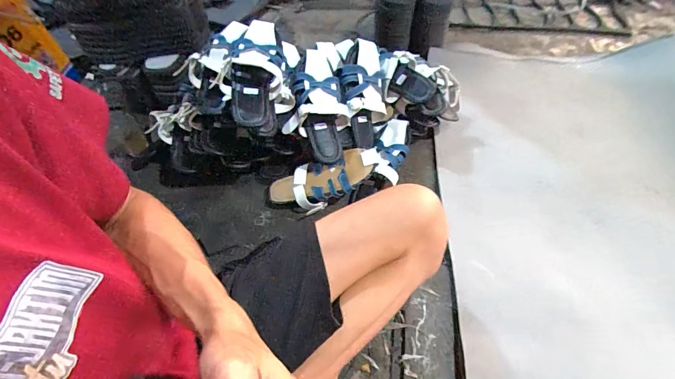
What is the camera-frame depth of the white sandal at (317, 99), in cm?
70.1
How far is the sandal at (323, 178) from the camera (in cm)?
72.0
